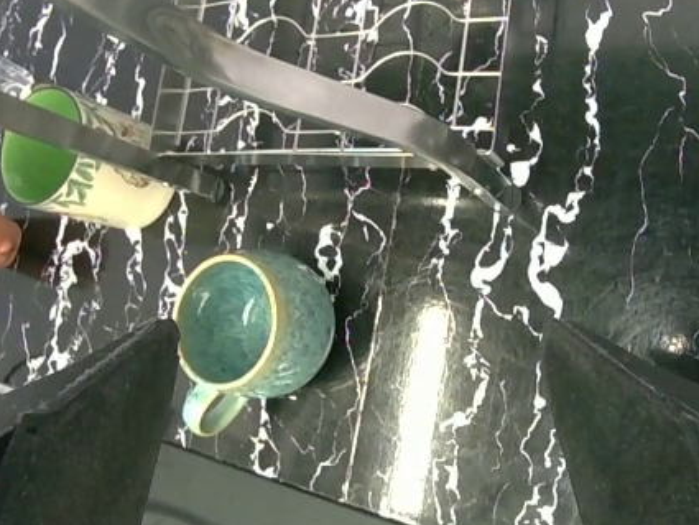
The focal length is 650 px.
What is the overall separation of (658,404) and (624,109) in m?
0.38

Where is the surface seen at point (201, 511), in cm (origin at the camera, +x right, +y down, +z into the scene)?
(-12.1, 20.3, 53.2)

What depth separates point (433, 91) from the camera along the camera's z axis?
485 millimetres

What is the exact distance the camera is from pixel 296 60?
551 millimetres

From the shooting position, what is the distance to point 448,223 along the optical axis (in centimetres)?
46.6

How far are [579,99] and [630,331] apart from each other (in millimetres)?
159

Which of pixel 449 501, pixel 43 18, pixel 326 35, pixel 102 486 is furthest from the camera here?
pixel 43 18

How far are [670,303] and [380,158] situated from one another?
223 millimetres

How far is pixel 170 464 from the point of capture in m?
0.55

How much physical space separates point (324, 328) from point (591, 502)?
0.35 meters

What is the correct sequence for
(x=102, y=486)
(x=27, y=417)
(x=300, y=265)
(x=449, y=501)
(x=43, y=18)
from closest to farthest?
1. (x=27, y=417)
2. (x=102, y=486)
3. (x=449, y=501)
4. (x=300, y=265)
5. (x=43, y=18)

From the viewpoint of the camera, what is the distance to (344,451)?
1.579 feet

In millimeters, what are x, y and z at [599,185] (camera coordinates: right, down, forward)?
(165, -51, 419)

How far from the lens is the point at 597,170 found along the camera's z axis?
421 millimetres

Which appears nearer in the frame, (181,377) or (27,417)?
(27,417)

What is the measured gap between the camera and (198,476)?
0.54 metres

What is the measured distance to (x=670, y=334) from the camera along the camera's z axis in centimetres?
38.8

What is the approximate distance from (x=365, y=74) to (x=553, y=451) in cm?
31.4

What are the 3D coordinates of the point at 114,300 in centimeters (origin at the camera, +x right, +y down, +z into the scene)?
(-22.2, 3.6, 61.4)

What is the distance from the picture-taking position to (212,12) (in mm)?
605

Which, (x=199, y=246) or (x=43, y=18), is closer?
(x=199, y=246)

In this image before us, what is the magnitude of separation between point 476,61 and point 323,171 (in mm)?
147

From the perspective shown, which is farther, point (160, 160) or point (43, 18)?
point (43, 18)
